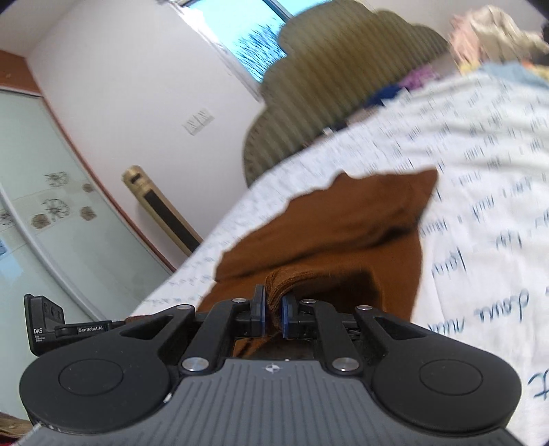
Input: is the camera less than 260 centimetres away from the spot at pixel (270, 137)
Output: yes
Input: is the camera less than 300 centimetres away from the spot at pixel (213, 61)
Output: yes
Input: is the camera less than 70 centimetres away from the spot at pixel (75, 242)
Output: no
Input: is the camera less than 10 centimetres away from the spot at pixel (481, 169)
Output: no
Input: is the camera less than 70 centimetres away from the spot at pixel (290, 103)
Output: no
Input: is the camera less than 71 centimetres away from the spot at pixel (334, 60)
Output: no
